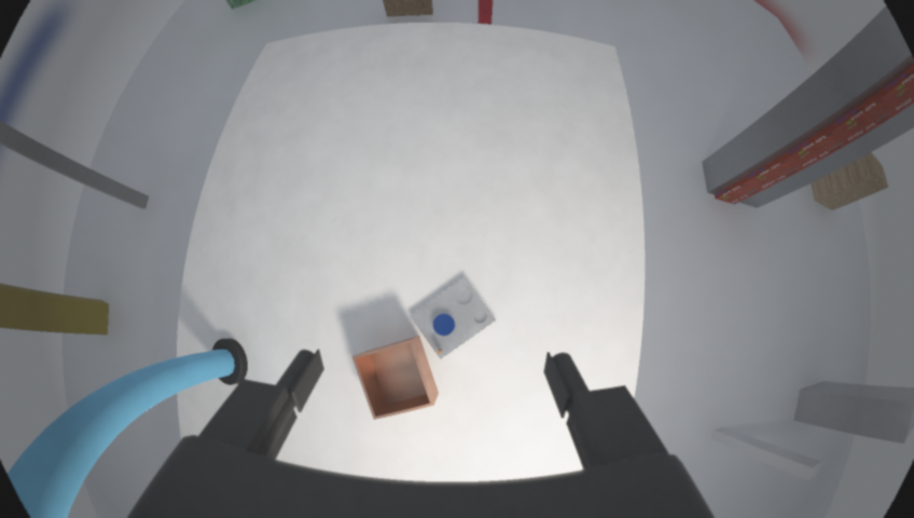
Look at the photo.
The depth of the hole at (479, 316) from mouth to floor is 0.005 metres.
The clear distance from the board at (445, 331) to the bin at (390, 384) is 0.006 metres.
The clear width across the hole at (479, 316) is 0.020 metres.
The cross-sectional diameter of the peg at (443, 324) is 0.033 metres.
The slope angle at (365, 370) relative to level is 90°.
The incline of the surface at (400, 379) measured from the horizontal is 0°.
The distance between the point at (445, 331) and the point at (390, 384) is 0.124 metres.
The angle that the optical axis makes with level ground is 80°.
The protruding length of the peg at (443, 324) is 0.010 metres.
